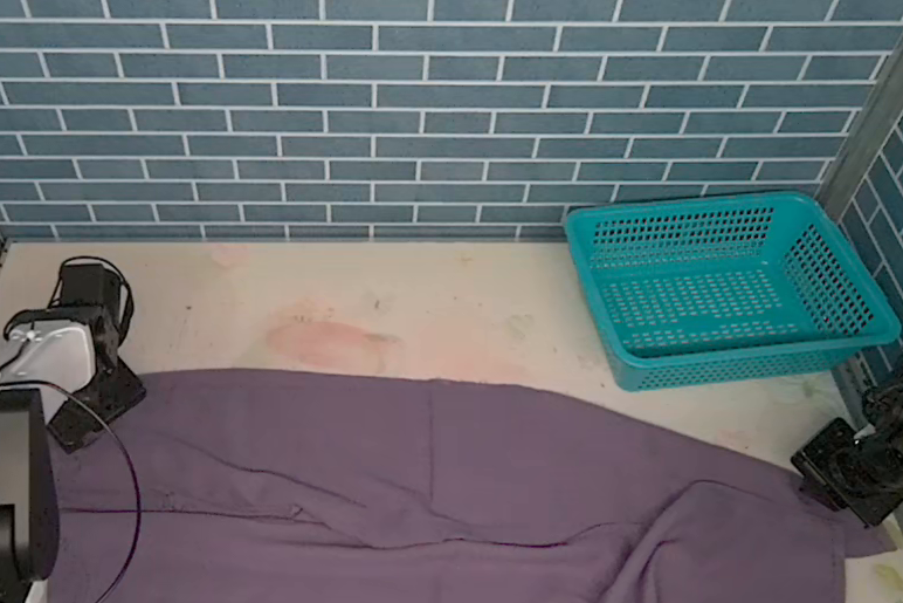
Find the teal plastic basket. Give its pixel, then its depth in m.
(675, 290), 1.188 m
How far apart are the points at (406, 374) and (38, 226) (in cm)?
58.3
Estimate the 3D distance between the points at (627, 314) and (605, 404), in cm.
16.0
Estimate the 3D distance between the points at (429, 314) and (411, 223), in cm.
16.7
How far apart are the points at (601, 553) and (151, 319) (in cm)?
63.1
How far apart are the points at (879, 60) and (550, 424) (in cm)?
60.2
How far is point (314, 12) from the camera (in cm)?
99.3
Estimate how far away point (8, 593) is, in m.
0.55
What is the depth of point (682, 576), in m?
0.91
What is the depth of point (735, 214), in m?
1.16
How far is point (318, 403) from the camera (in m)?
1.06
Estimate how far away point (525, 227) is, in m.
1.27
